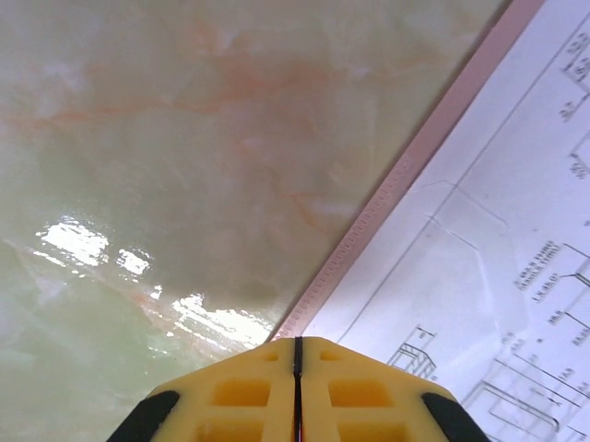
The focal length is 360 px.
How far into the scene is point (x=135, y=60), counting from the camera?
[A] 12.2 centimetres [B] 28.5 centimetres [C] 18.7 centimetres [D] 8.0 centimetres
D
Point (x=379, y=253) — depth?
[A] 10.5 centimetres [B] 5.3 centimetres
A
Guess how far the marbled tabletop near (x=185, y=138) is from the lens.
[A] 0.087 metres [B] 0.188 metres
A
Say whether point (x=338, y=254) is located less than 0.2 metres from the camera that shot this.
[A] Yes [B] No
A
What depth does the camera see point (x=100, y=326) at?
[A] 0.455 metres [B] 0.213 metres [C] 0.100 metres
C
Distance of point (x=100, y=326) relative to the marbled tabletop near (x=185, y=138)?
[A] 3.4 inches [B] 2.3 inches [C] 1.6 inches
B
